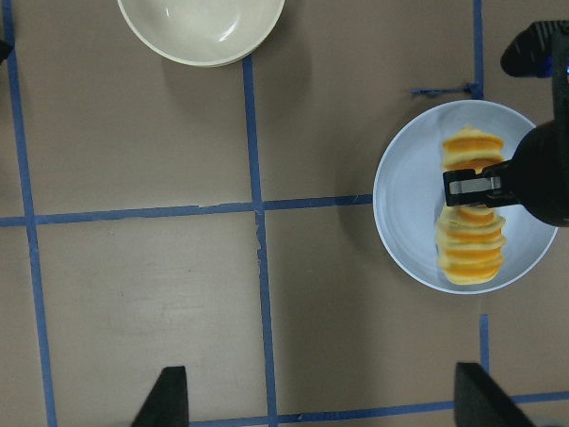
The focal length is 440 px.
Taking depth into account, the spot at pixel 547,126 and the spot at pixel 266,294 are 12.2 inches apart.
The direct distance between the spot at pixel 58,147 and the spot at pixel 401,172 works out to 14.4 inches.
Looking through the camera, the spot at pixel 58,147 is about 18.1 inches away.
